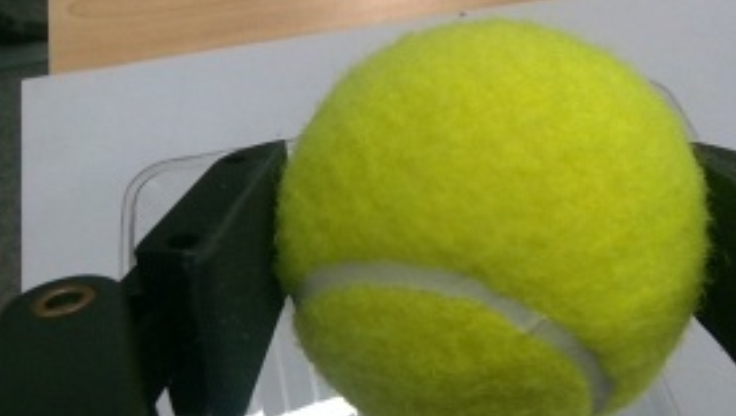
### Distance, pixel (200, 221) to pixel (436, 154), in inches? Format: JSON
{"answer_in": 1.5}

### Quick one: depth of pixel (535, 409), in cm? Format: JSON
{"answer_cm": 6.6}

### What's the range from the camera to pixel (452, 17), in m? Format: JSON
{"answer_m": 0.289}

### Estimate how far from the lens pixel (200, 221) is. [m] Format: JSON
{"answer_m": 0.082}

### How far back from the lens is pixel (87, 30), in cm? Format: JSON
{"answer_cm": 33.0}

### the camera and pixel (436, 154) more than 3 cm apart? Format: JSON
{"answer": true}

